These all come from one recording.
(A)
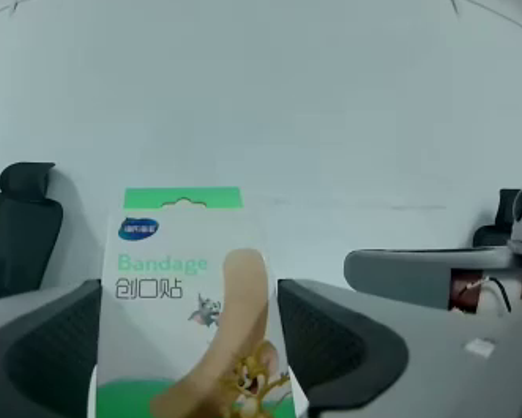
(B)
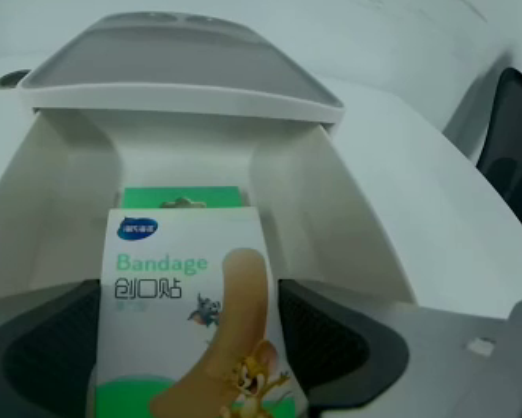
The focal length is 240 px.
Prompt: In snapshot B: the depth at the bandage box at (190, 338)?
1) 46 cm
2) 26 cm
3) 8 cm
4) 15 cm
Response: 3

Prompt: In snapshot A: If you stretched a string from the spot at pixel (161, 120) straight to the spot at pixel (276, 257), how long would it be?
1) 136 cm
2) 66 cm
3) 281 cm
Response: 2

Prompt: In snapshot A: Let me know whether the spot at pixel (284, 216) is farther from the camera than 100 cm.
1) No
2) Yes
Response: 1

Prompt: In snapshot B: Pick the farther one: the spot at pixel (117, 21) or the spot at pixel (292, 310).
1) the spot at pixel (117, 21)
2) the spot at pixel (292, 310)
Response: 1

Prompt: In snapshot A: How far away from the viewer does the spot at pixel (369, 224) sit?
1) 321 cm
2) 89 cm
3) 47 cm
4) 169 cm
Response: 2

